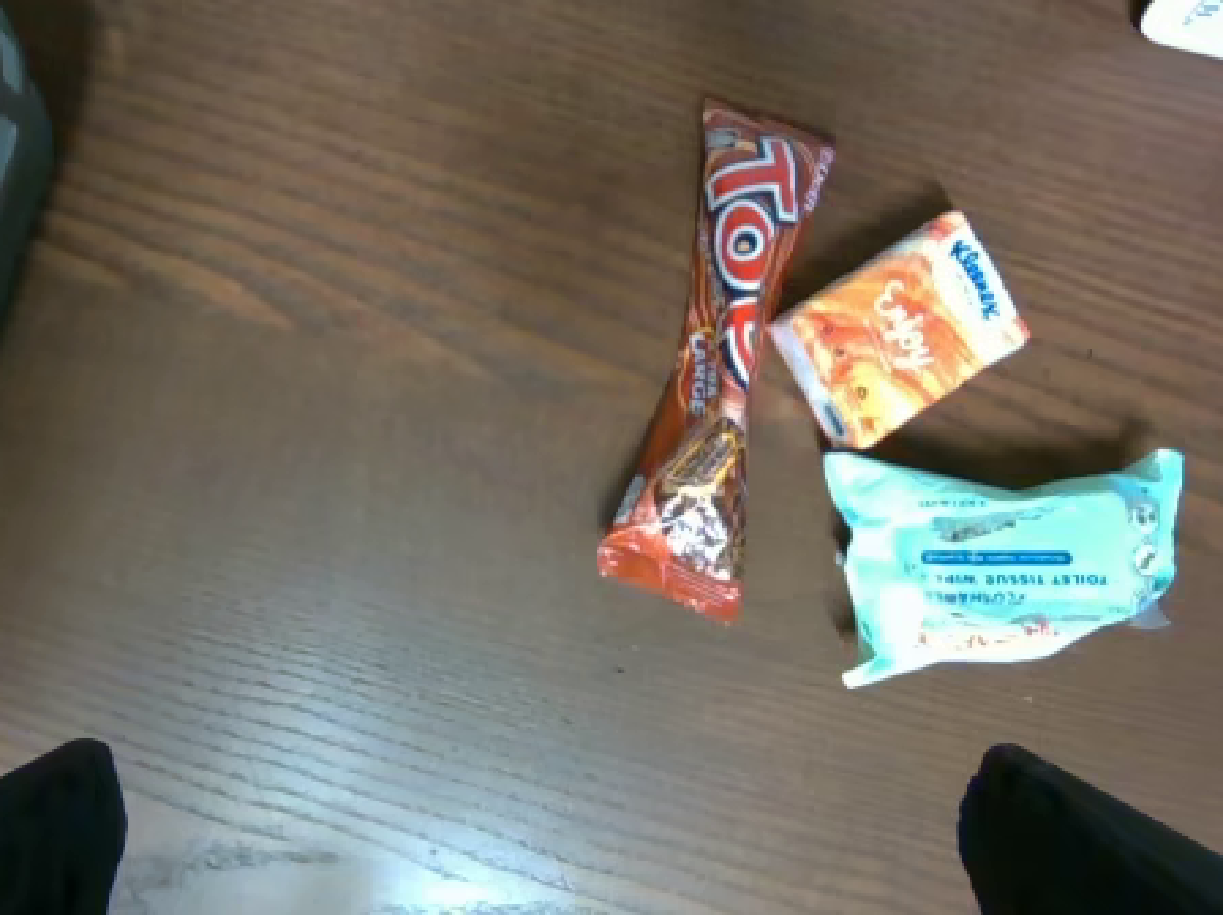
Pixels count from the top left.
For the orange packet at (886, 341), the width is 5.2 centimetres.
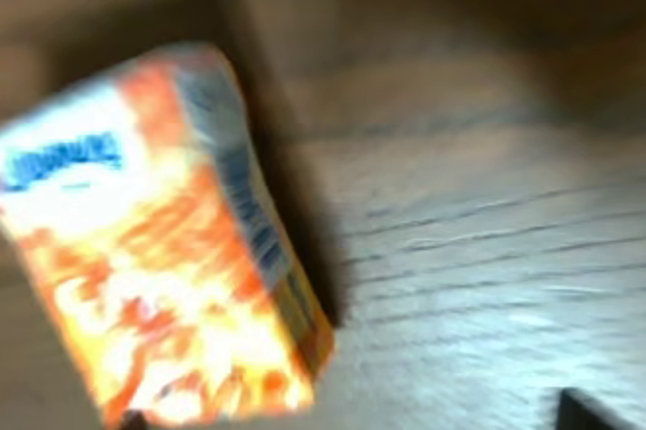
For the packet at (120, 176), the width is 4.9 centimetres.
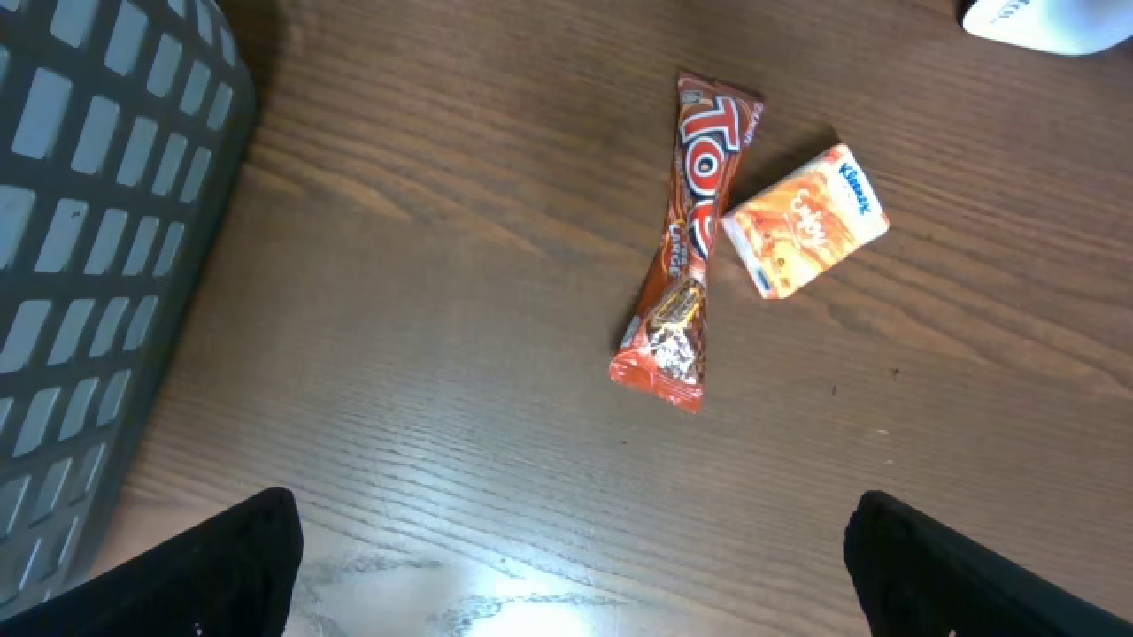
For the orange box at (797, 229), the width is 5.1 centimetres.
